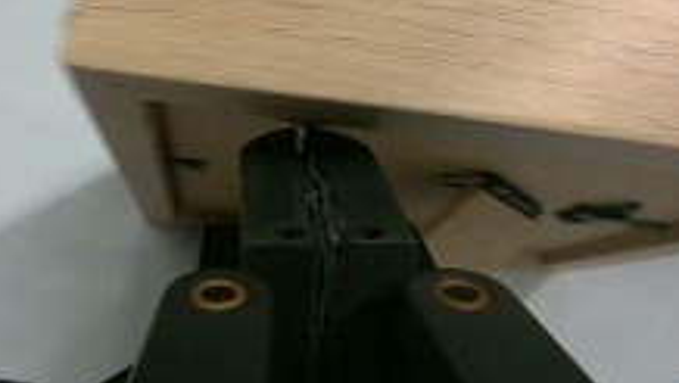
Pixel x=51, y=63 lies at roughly twenty-one centimetres from the camera.
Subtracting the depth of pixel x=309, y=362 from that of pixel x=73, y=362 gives eight centimetres.
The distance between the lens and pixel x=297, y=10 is nine centimetres.
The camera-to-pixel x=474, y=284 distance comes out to eight centimetres.
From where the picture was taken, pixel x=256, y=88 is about nine centimetres away.
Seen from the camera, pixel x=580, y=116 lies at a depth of ten centimetres.
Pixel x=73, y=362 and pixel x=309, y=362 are ten centimetres apart.
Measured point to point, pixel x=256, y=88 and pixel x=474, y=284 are four centimetres apart.
